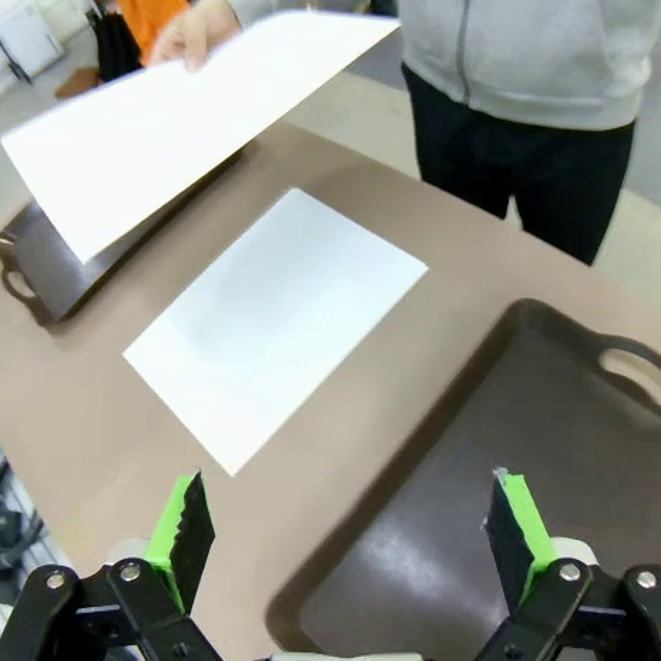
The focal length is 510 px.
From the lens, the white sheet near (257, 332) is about 54.7 centimetres away.
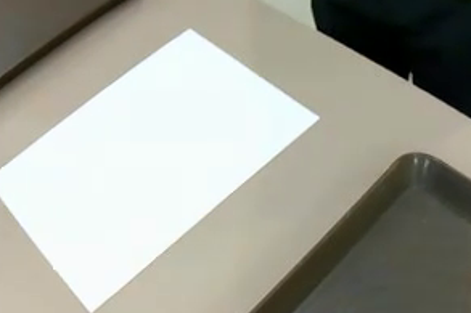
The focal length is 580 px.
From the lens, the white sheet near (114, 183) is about 57.0 centimetres away.
